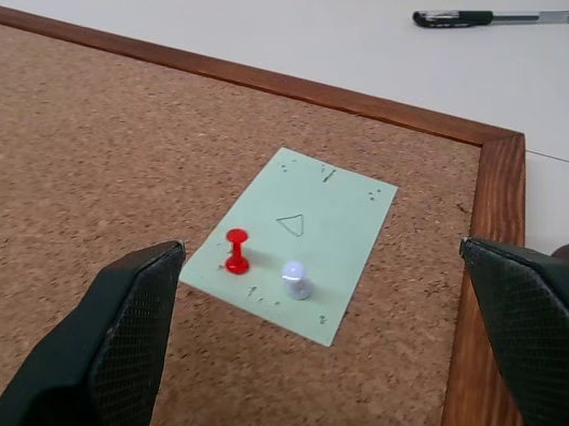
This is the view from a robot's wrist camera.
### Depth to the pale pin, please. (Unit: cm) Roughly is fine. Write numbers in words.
Twelve centimetres.

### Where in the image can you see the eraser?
Eraser not visible.

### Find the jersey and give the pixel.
Can't see any jersey.

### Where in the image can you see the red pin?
(236,251)

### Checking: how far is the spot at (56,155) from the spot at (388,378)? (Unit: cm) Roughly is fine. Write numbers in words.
Fifteen centimetres.

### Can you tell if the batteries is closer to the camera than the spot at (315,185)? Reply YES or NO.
Not found.

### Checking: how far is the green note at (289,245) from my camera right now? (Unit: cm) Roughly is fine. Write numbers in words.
Fourteen centimetres.

